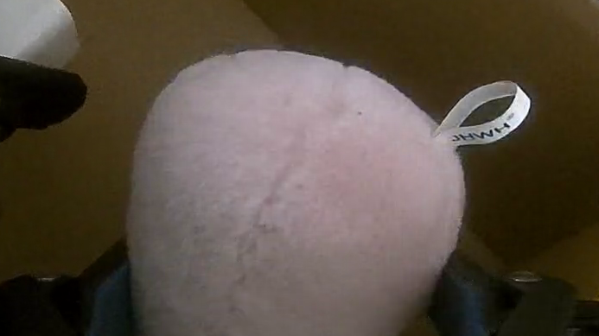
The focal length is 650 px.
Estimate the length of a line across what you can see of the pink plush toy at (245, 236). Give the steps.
True size: about 6.3 cm
Edges: (125, 231), (456, 247)
Size in pixels = sqrt((456 - 125)^2 + (247 - 231)^2) = 331 px
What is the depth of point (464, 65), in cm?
19.6
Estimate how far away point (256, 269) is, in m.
0.107
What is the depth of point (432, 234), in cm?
11.3
